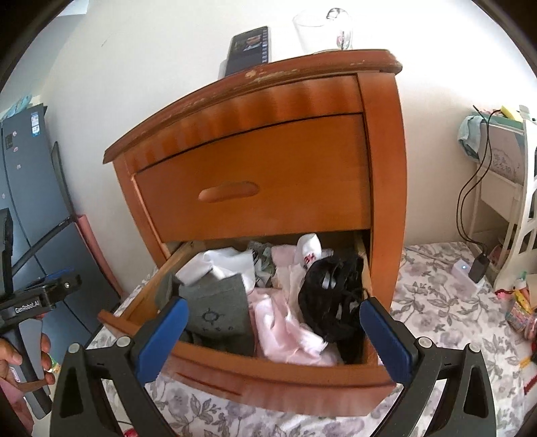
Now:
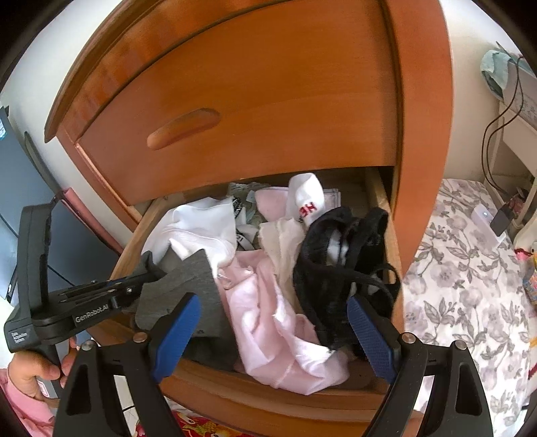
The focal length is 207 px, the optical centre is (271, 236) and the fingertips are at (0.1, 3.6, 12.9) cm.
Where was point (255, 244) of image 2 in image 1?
[268, 284]
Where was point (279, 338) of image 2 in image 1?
[287, 334]
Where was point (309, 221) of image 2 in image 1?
[310, 264]
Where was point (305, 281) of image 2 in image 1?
[307, 300]
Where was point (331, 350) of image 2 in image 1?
[325, 341]
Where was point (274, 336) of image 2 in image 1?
[284, 332]
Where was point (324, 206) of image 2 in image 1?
[320, 256]
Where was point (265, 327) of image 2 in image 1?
[278, 327]
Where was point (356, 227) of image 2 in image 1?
[341, 266]
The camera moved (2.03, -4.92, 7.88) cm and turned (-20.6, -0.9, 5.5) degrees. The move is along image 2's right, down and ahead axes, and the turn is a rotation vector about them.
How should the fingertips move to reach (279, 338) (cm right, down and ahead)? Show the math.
Same point in image 1: (287, 334)
Lens distortion: small
Without the rotation = (287, 334) rotated by (20.6, 0.9, -5.5) degrees = (294, 251)
Shift in y = 251 − 338 = -87 px
Pixels from centre = 251 − 236 = 15 px
Depth = (focal length × move down − pixels from centre × move ahead) / shift = (207 × (-4.92) − 15 × 7.88) / (-87) = (-1018.44 − 118.2) / (-87) = -1136.64 / (-87) = 13.1 cm
Right of the camera ≈ 0.5 cm
Down from the camera ≈ 7.0 cm
Offset = (right, down, depth) − fingertips = (0.5, 7.0, 13.1) − (0.1, 3.6, 12.9) = (0.4, 3.4, 0.2) cm
Is that point where the fingertips would close? no
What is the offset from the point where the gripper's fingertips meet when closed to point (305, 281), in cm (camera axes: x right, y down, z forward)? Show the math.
Same point in image 1: (307, 300)
Lens distortion: small
Without the rotation = (307, 300) rotated by (20.6, 0.9, -5.5) degrees = (311, 220)
Shift in y = 220 − 281 = -61 px
Pixels from centre = 220 − 236 = -16 px
Depth = (focal length × move down − pixels from centre × move ahead) / shift = (207 × (-4.92) − (-16) × 7.88) / (-61) = (-1018.44 − (-126.08)) / (-61) = -892.36 / (-61) = 14.6 cm
Right of the camera = (x − centre x) × depth / focal length = (305 − 271) × 14.6 / 207 = 2.4 cm
Down from the camera = (y − centre y) × depth / focal length = (281 − 236) × 14.6 / 207 = 3.2 cm
Offset = (right, down, depth) − fingertips = (2.4, 3.2, 14.6) − (0.1, 3.6, 12.9) = (2.3, -0.4, 1.7) cm
Is that point where the fingertips would close? no
